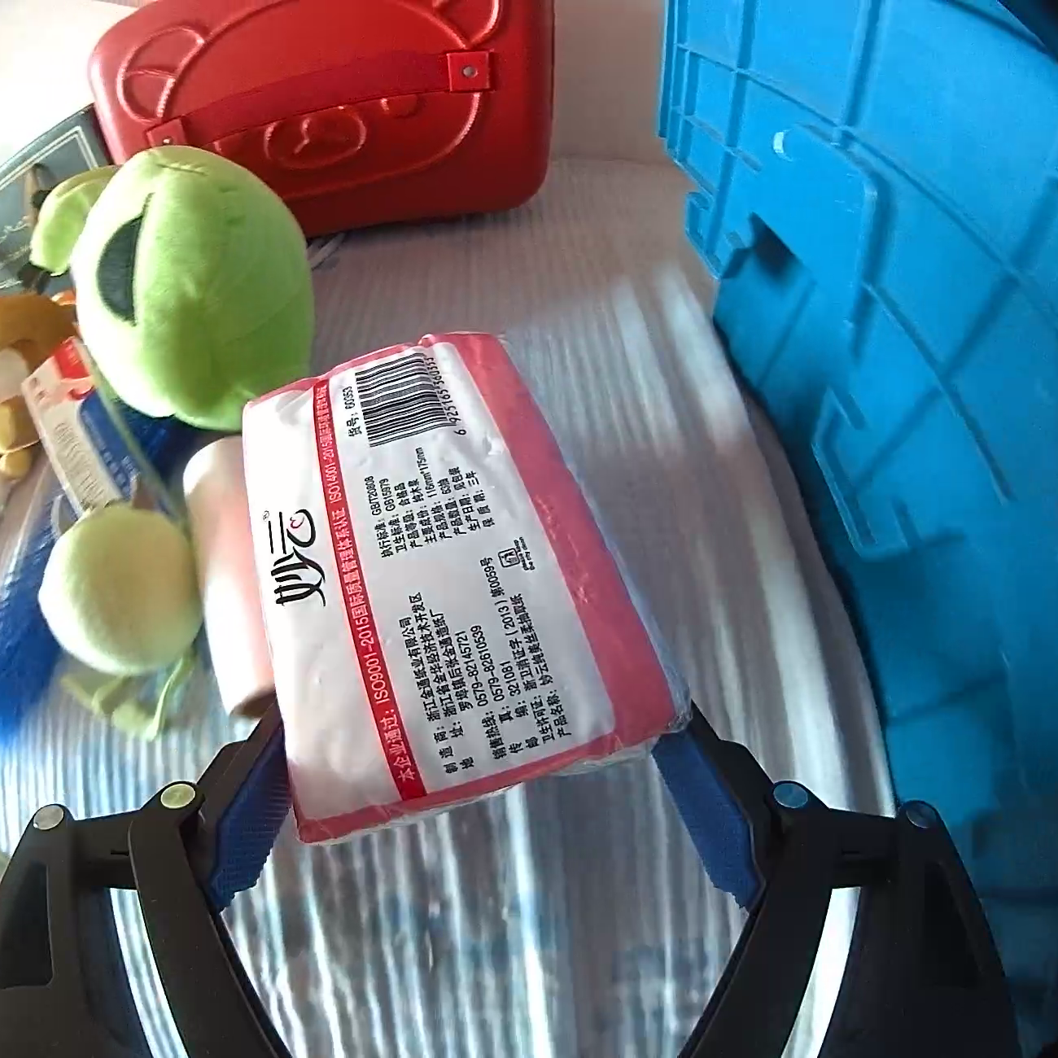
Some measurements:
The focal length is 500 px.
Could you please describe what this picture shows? A gripper with black arms and blue pads holds a pink and white plastic-wrapped pack with Chinese text and a barcode, with green plush toys, a red case with a bear face and a blue plastic crate around it on a pale striped surface.
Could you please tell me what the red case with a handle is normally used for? It is normally used for storing and carrying things.
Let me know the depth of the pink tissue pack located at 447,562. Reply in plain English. Depth: 9.2 centimetres.
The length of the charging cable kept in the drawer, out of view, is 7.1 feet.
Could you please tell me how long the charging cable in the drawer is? 7.1 feet
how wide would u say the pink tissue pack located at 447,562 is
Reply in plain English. It's about 6.8 centimetres across.
